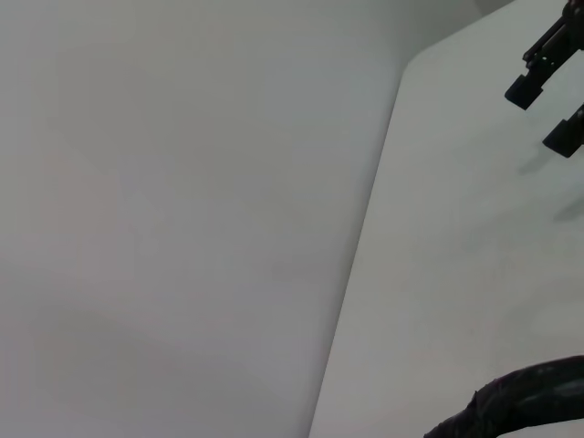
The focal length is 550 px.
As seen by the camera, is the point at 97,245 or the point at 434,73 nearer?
the point at 97,245

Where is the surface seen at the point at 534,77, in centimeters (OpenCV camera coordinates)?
(17.3, -10.1, 39.0)

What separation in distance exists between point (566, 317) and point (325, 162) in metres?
0.272

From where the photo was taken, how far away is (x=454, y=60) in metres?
0.647

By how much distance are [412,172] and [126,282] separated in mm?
329

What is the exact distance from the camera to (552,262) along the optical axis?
40.6 centimetres

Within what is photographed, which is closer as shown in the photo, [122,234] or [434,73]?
[122,234]

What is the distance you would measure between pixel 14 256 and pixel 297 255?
24.8 cm

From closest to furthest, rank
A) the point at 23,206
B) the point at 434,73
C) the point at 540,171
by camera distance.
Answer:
the point at 23,206 → the point at 540,171 → the point at 434,73

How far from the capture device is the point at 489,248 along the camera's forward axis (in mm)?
455

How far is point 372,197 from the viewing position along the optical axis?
61.1 centimetres

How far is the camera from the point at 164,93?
0.441m

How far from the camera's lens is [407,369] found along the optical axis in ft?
1.468

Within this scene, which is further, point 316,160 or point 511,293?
point 316,160

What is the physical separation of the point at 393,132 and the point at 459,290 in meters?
0.258

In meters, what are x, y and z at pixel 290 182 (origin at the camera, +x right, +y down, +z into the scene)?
(0.004, -0.037, 0.525)

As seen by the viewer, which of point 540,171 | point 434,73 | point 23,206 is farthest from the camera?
point 434,73

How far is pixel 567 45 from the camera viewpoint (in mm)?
374

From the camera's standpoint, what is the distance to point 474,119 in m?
0.561

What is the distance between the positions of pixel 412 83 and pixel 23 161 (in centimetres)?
48.0

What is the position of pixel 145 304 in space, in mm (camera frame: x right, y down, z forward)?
(-99, 59, 394)

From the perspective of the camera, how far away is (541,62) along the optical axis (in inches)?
15.12

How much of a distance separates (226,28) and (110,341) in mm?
293
